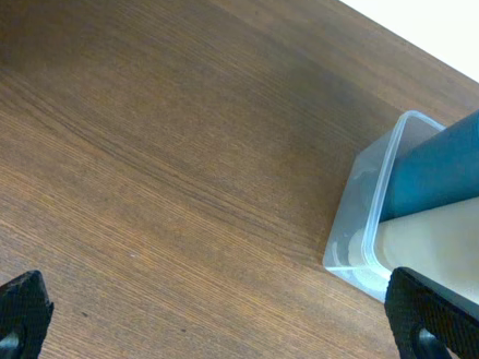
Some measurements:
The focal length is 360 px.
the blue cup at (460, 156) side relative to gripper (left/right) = right
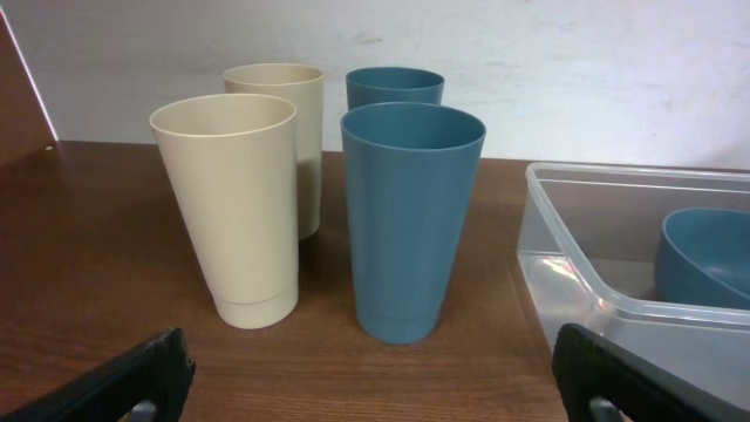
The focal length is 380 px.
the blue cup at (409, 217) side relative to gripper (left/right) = right
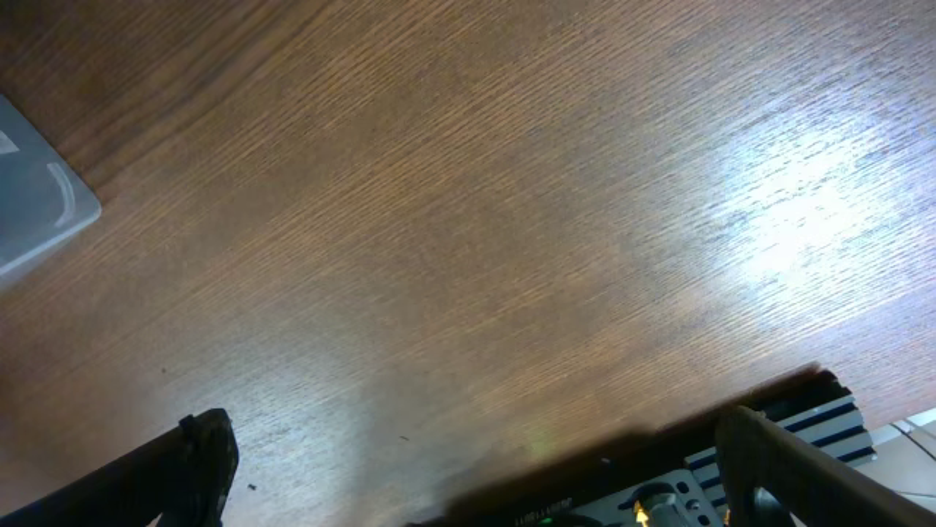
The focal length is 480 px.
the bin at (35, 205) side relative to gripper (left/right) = left
